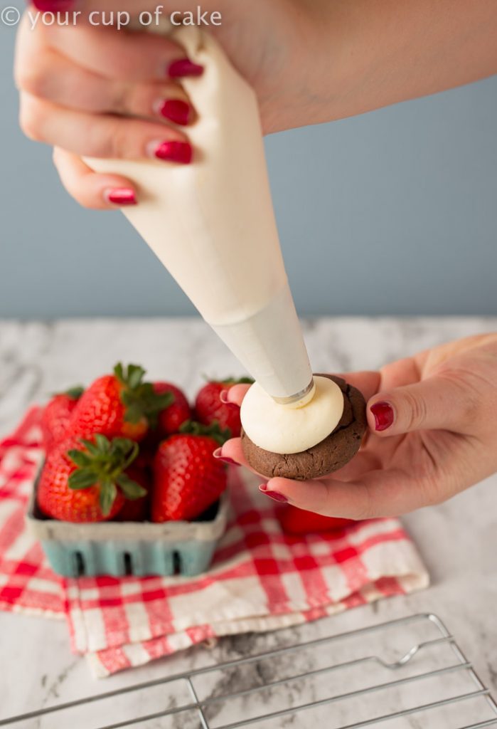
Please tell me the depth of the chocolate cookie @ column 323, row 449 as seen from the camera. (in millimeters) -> 575mm
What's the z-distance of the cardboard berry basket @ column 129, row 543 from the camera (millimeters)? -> 719mm
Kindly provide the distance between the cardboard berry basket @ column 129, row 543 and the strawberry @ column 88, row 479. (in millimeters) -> 47mm
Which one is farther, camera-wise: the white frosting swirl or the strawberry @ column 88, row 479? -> The strawberry
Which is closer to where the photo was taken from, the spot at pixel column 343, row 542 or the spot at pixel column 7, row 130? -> The spot at pixel column 343, row 542
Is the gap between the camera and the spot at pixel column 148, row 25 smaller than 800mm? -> Yep
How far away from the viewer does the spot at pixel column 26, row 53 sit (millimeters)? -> 409mm
